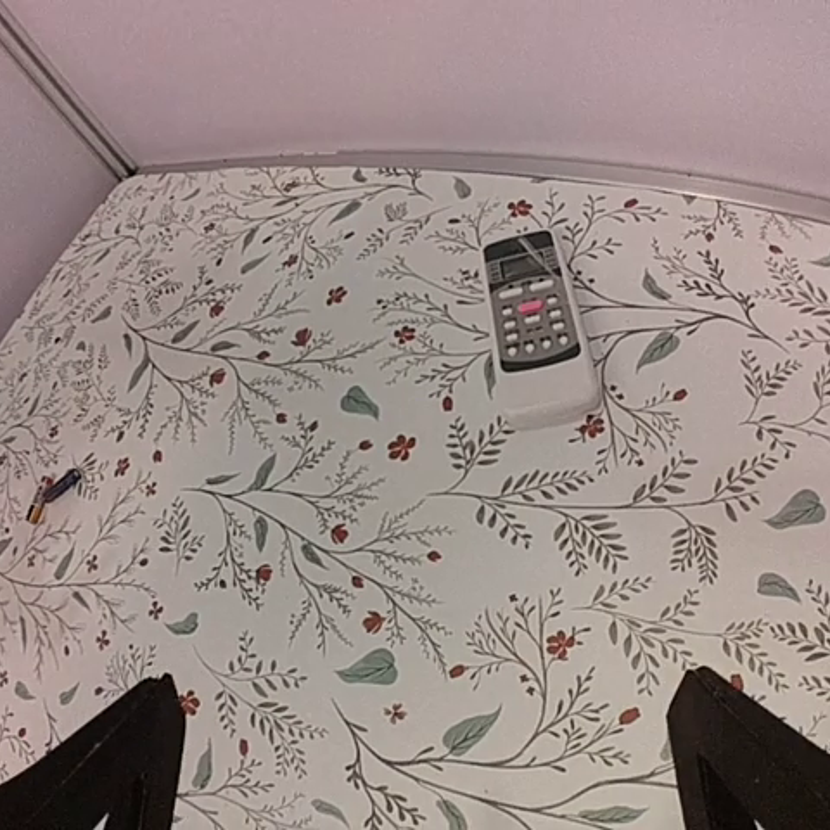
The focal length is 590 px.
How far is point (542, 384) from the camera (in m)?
0.307
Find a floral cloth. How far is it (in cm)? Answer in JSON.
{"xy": [424, 614], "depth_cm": 28.5}
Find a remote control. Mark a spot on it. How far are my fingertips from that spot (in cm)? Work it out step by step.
Where the fingertips would meet: pixel (424, 716), depth ≈ 9.3 cm
Remote control: pixel (547, 384), depth ≈ 30.6 cm
Forward = object depth - fingertip depth = 30.6 - 9.3 = 21.3 cm
Right of the fingertips ≈ 6.7 cm
Down from the fingertips ≈ -6.7 cm
Total distance = √(forward² + right² + down²) = √(21.3² + 6.7² + (-6.7)²) = 23.3 cm
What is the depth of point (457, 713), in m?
0.254
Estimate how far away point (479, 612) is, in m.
0.276
